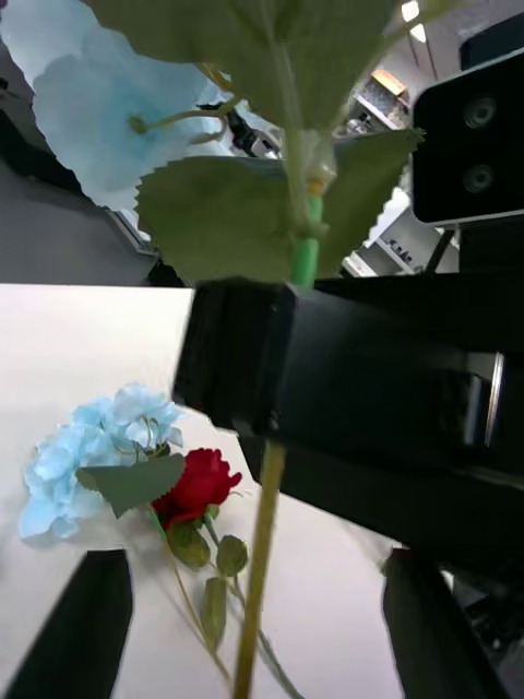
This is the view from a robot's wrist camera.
<question>From the camera, how far is the point at (96, 262)?</question>
<answer>7.3 feet</answer>
<question>farther from camera: the point at (161, 608) or the point at (28, 130)?</question>
<answer>The point at (28, 130)</answer>
<question>Can you measure the point at (90, 205) to the point at (28, 130)?</question>
<answer>1.6 feet</answer>
<question>Check whether the distance from the camera to the point at (480, 221) exceeds 0.2 feet.</question>
<answer>Yes</answer>
